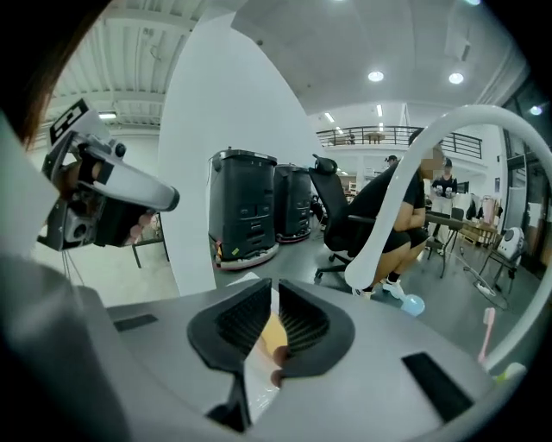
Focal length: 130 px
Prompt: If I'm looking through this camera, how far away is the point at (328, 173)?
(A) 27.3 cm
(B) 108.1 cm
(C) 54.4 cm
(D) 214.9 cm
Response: B

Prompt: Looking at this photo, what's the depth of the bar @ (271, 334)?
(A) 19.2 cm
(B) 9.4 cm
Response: A

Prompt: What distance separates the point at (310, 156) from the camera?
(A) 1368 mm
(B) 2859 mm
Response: B

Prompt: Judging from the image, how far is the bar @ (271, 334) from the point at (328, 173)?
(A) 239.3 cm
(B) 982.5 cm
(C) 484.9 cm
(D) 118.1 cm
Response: D

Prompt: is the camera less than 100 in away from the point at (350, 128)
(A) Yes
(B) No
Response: B

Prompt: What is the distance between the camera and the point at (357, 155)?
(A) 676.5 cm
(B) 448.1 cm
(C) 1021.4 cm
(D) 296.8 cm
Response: B

